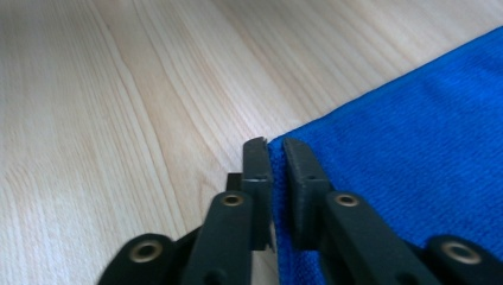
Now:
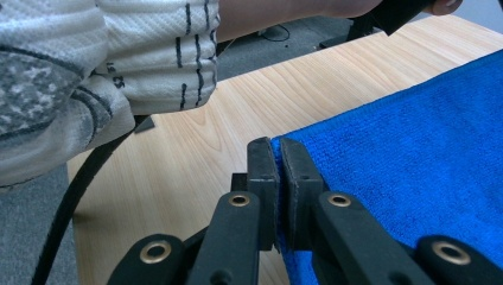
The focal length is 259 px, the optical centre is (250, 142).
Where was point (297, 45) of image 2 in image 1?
out of view
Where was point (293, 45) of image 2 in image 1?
out of view
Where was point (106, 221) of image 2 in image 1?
out of view
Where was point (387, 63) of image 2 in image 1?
out of view
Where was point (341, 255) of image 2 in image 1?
on the gripper
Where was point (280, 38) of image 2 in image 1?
out of view
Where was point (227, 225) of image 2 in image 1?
on the gripper
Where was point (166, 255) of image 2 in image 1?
on the gripper
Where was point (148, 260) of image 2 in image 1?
on the gripper
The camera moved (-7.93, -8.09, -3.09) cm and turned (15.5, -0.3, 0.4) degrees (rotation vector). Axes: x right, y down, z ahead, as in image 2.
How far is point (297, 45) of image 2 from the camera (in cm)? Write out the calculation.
Match in image 1: out of view, so can't triangulate
Estimated depth ≈ 155.8 cm
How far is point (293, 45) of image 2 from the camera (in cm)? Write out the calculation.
Match in image 1: out of view, so can't triangulate
Estimated depth ≈ 155.8 cm
